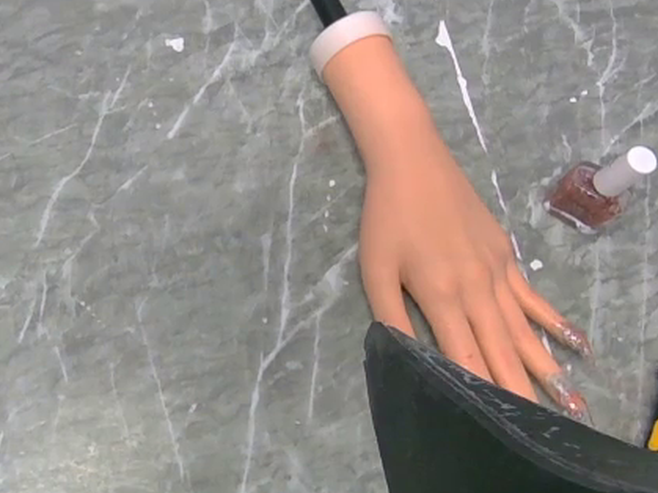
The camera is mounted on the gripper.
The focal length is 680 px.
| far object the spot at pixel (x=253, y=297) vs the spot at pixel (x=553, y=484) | The spot at pixel (x=253, y=297). |
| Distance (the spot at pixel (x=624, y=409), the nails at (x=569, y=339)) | 4.9 centimetres. |
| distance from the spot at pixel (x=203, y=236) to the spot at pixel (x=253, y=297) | 4.6 centimetres. |
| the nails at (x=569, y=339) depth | 39.9 centimetres. |
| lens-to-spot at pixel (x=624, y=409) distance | 40.6 centimetres. |
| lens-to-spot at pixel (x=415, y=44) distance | 46.8 centimetres. |
